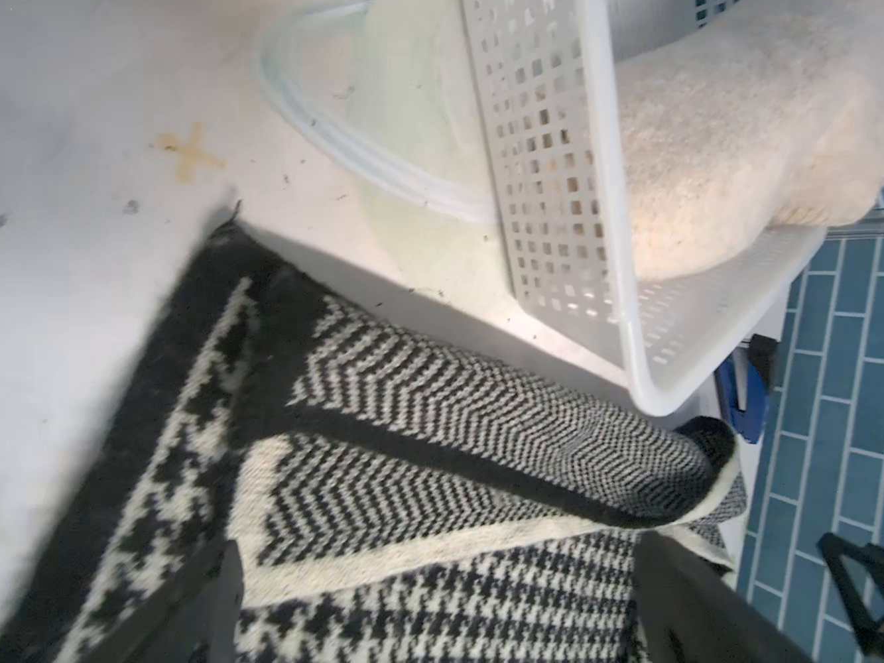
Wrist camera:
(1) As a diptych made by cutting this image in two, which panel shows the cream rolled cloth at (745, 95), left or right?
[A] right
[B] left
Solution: [A]
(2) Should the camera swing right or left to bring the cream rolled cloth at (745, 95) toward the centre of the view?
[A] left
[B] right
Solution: [B]
